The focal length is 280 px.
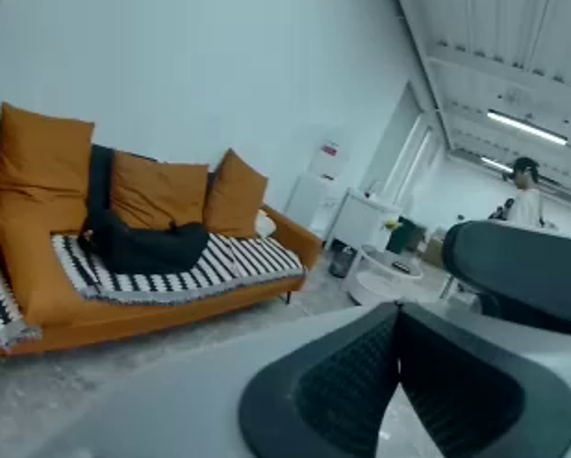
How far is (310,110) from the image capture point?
2.119 m

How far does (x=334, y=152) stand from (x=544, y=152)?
160.07 inches

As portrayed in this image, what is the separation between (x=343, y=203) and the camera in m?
3.192

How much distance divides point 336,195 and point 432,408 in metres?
2.413

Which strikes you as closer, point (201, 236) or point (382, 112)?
point (201, 236)

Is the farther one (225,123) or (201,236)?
(225,123)

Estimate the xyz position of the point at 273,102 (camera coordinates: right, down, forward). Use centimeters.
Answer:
(-12.0, -84.3, 184.5)

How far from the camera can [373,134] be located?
298.3cm

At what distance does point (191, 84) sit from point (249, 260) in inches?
38.30

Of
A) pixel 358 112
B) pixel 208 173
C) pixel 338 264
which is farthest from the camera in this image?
pixel 338 264

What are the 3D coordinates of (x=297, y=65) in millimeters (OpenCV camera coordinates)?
(21, -1121, 1786)

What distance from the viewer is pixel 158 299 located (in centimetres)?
108.4

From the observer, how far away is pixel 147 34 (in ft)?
3.699

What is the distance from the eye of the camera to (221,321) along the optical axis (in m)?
1.624

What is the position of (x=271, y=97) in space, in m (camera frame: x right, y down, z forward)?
(-0.133, -0.863, 1.801)

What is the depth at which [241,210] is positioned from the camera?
183.8 cm

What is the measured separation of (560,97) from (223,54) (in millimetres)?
3153

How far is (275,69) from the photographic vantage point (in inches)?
66.49

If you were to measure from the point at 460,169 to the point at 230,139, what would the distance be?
15.255 feet

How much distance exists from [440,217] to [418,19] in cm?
381.1

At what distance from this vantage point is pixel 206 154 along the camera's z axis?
1.730 meters

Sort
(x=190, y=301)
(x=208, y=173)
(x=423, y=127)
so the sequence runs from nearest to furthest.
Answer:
(x=190, y=301), (x=208, y=173), (x=423, y=127)

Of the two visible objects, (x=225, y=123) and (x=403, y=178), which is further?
(x=403, y=178)
